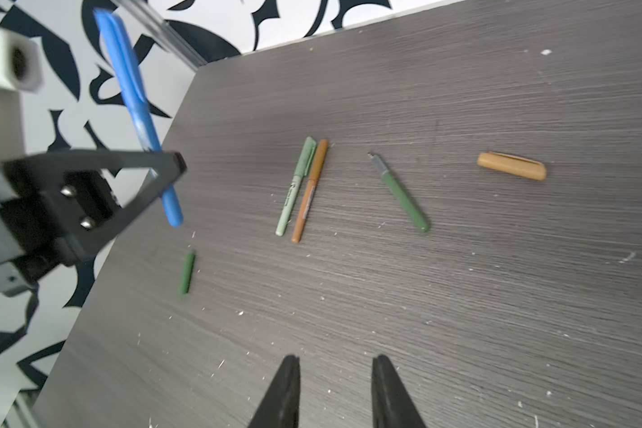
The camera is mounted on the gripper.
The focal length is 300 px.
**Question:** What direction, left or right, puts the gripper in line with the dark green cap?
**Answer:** Left.

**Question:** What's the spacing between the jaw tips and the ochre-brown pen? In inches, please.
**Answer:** ~12.3 inches.

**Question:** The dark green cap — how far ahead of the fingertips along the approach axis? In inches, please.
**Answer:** ~11.9 inches.

